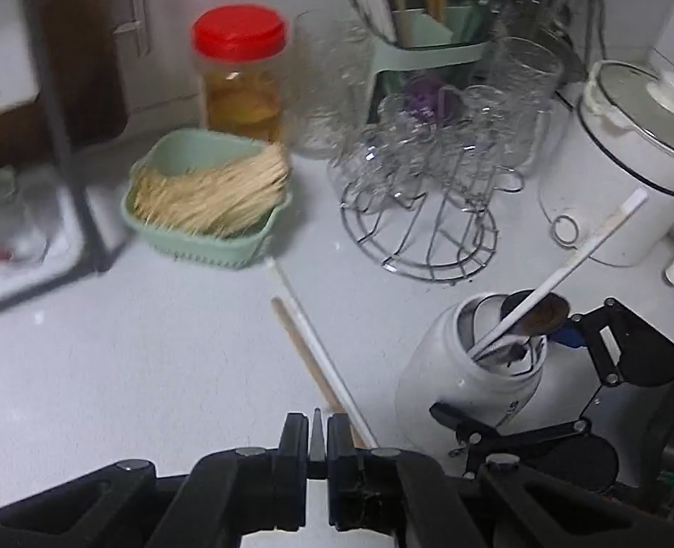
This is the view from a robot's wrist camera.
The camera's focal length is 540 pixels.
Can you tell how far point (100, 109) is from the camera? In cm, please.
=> The camera is 43.8 centimetres from point (100, 109).
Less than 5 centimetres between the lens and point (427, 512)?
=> No.
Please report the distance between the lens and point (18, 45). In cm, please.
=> About 28.0 centimetres.
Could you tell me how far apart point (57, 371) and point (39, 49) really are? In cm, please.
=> Estimated: 25.9 centimetres.
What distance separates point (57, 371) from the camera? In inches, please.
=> The depth is 15.8 inches.
